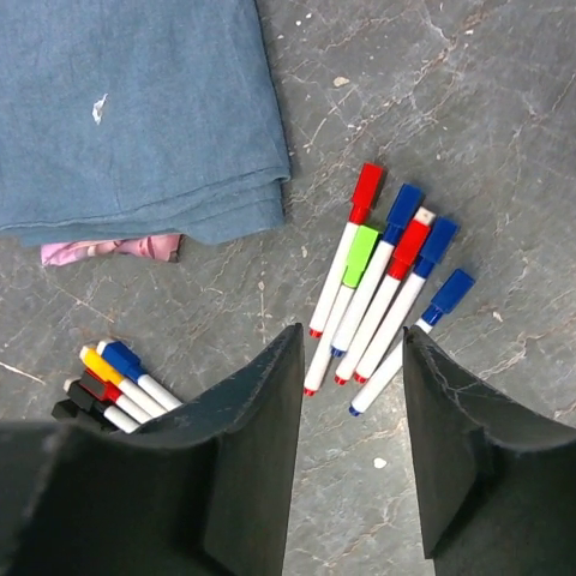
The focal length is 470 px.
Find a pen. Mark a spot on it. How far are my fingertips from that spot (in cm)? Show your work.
Where the fingertips would meet: at (352, 342), depth ≈ 14.9 cm
Pen: at (371, 177), depth ≈ 25.6 cm
Forward = object depth − fingertip depth = 25.6 − 14.9 = 10.7 cm
Right of the fingertips ≈ 0.9 cm
Down from the fingertips ≈ -7.8 cm
Distance = √(forward² + right² + down²) = √(10.7² + 0.9² + (-7.8)²) = 13.3 cm
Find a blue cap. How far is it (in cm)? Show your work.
Pixel: (459, 282)
Edge pixels: (427, 323), (467, 273)
Apparent span = √((467 − 427)² + (323 − 273)²) = 64 px
True span ≈ 3.4 cm
Depth = focal length × true span / apparent span = 470 × 3.4 / 64 = 25.0 cm
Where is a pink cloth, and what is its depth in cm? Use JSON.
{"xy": [151, 246], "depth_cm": 30.8}
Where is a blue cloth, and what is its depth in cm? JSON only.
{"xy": [184, 155], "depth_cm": 27.0}
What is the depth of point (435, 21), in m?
0.253
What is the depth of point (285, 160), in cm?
27.2
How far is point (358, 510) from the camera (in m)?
0.283
